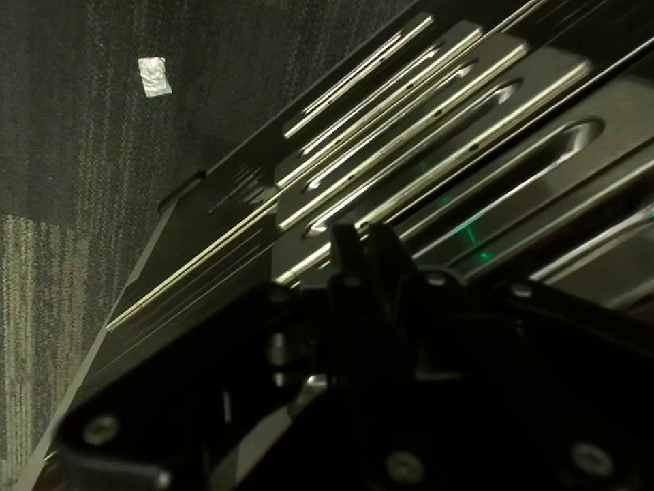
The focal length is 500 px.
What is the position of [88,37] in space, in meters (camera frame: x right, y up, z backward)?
(-0.535, 0.465, -1.090)

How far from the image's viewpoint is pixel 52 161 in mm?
1213

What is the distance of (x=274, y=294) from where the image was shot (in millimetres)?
122

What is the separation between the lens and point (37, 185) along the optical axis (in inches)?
48.74

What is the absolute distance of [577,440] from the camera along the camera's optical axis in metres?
0.075

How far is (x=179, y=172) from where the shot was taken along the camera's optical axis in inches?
49.21

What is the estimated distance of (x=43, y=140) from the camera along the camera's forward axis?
118.6 centimetres

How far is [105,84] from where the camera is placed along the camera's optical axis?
113.9cm

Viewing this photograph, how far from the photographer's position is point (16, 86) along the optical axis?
3.678 feet

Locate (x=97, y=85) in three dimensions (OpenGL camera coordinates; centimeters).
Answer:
(-53.7, 37.4, -113.9)

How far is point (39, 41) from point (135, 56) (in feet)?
0.697

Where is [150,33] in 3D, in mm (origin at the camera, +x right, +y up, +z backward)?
(-395, 476, -1100)

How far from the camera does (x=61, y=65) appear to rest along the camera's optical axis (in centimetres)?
111.1
